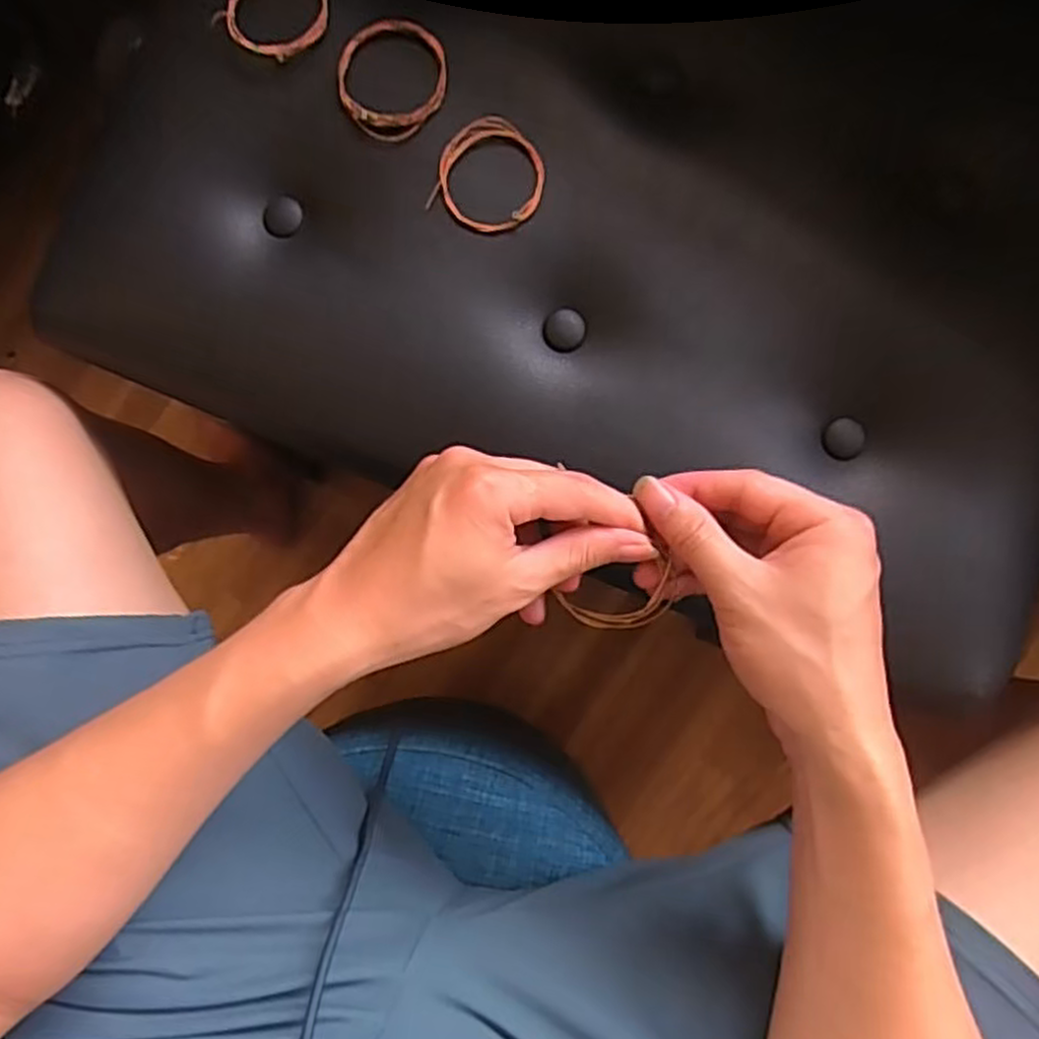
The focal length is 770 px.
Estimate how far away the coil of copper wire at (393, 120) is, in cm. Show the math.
Edge pixels: (391, 18), (392, 143)
Actual size ≈ 6.3 cm
Size in pixels = √((392 − 391)² + (143 − 18)²) = 125 px
Distance from the camera = focal length × actual size / size in pixels = 770 × 6.3 / 125 = 38.8 cm
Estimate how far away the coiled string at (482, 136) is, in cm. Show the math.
Edge pixels: (488, 115), (488, 236)
Actual size ≈ 6.0 cm
Size in pixels = 236 − 115 = 121 px
Distance from the camera = focal length × actual size / size in pixels = 770 × 6.0 / 121 = 38.2 cm
